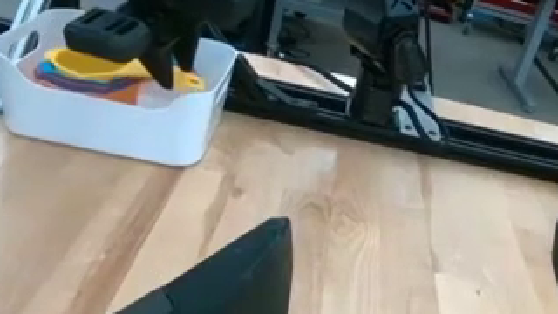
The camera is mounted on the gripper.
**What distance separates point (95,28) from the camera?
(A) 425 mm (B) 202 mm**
A

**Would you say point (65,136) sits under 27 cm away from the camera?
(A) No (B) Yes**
A

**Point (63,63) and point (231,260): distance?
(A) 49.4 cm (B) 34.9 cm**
A

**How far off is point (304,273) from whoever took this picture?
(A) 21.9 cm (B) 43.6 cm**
B

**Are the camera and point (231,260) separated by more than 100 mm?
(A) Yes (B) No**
B

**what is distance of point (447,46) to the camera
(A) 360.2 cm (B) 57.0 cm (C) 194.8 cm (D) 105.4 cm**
A

